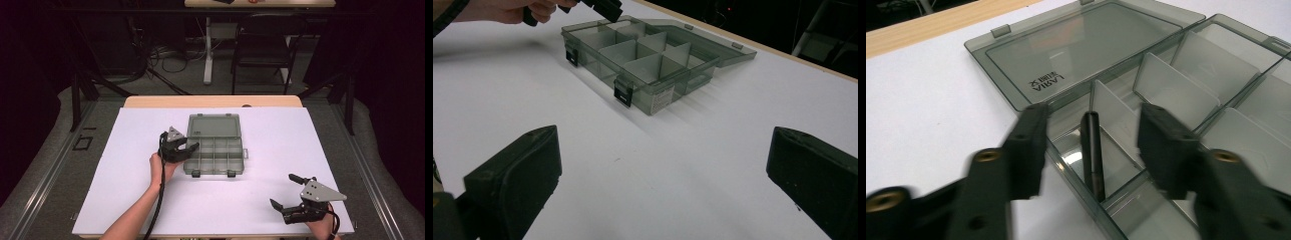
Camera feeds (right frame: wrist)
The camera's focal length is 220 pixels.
Estimate depth: the dark rod @ (1094, 154). Use a full sentence.
The distance from the camera to the dark rod @ (1094, 154) comes out to 10.4 cm.
Tell me: the point at (891, 47) or the point at (1107, 125), which is nearer the camera? Use a full sentence.
Out of the point at (891, 47) and the point at (1107, 125), closest to the camera is the point at (1107, 125).
Now find how far the dark rod @ (1094, 154) is from the point at (1204, 65). Use a full sentence.
The real-world distance between the point at (1204, 65) and the dark rod @ (1094, 154) is approximately 13.4 cm.
Determine whether the point at (990, 32) is located at a distance greater than 30 cm from the camera.
No
Tell me how far into the scene the point at (1242, 50) sits, measured from the camera. Use a full sentence.
Measured from the camera, the point at (1242, 50) is 18.5 cm away.
how much further back is the point at (1220, 91) compared to the point at (1121, 221)
Use a full sentence.
Measured from the camera, the point at (1220, 91) sits behind the point at (1121, 221) by 4.5 cm.
how far the point at (990, 32) from the point at (1242, 50)
Use a full sentence.
The straight-line distance between the point at (990, 32) and the point at (1242, 50) is 23.8 cm.
